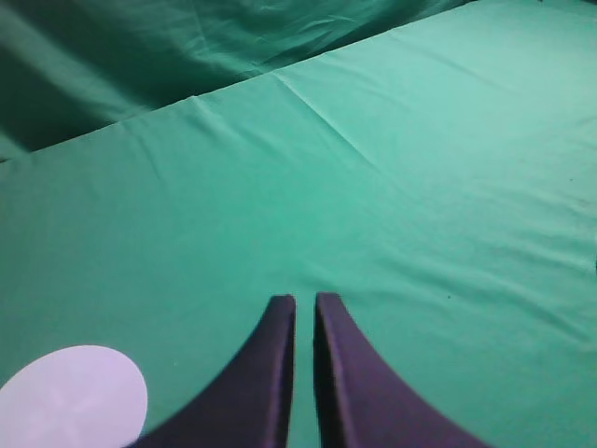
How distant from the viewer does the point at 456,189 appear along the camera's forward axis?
0.48 m

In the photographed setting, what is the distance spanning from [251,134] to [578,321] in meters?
0.41

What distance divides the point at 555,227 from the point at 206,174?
37.4 centimetres

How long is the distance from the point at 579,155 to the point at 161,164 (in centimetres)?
47.9

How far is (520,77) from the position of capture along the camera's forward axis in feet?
2.07

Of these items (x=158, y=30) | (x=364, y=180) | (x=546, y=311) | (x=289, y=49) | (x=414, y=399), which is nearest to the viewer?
(x=414, y=399)

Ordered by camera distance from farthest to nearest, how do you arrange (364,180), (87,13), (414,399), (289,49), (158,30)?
1. (289,49)
2. (158,30)
3. (87,13)
4. (364,180)
5. (414,399)

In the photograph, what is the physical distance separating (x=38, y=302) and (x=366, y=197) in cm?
33.6

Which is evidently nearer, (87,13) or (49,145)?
(87,13)

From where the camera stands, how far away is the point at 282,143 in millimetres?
580

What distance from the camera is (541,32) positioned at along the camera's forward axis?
722 mm

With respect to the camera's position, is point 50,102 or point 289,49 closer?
point 50,102

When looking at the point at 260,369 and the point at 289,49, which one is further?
the point at 289,49

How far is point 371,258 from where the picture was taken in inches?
16.90

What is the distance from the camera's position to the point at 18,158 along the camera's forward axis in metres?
0.62

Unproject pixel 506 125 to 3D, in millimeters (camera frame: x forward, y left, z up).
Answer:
(554, -248, 99)

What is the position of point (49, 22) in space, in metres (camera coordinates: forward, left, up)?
(0.580, 0.312, 0.232)

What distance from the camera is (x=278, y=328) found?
0.10 m

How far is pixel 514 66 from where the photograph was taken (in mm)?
652

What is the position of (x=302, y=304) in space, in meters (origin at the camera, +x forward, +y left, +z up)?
(0.401, -0.003, -0.084)

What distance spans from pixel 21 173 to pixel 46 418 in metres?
0.36

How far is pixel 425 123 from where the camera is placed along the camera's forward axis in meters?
0.58

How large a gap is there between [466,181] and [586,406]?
0.24 m
